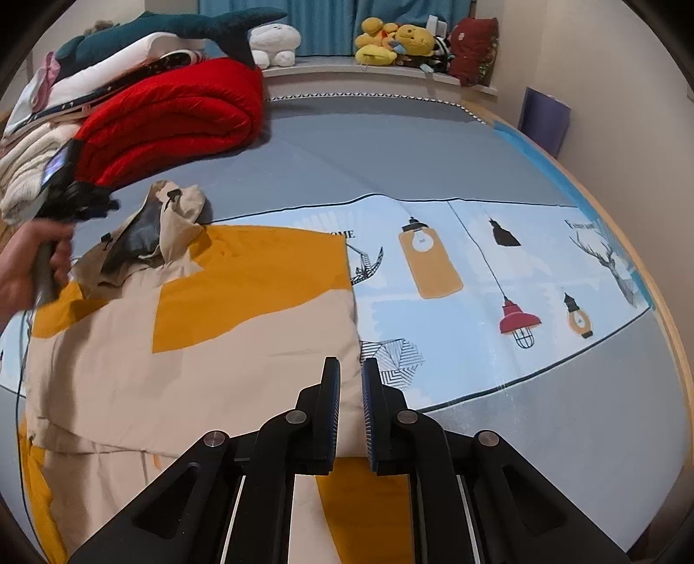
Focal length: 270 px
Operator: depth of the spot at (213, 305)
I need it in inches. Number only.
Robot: 10.2
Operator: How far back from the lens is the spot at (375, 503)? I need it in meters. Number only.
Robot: 0.171
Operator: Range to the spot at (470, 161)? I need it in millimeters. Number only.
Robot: 522
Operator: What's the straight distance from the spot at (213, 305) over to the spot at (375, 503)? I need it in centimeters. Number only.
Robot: 24.8
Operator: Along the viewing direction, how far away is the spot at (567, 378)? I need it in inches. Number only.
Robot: 9.2
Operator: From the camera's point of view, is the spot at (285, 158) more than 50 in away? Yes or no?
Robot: no
